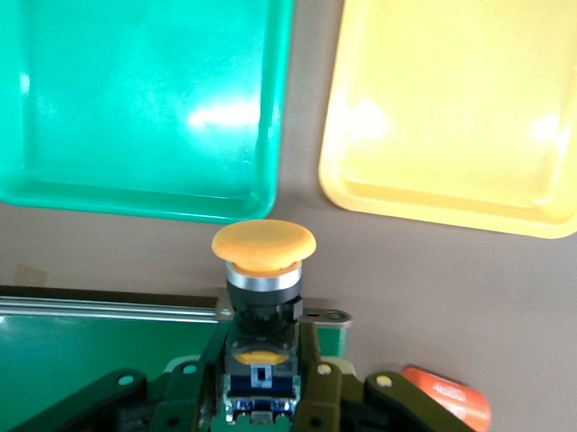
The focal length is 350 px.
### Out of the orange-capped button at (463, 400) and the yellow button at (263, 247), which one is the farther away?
The orange-capped button.

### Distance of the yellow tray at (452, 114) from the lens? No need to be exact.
Roughly 33 cm.

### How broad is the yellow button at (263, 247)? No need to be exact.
Roughly 4 cm.

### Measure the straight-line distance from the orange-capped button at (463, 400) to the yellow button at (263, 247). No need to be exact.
Roughly 34 cm.

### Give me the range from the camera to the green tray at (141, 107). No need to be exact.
Roughly 32 cm.

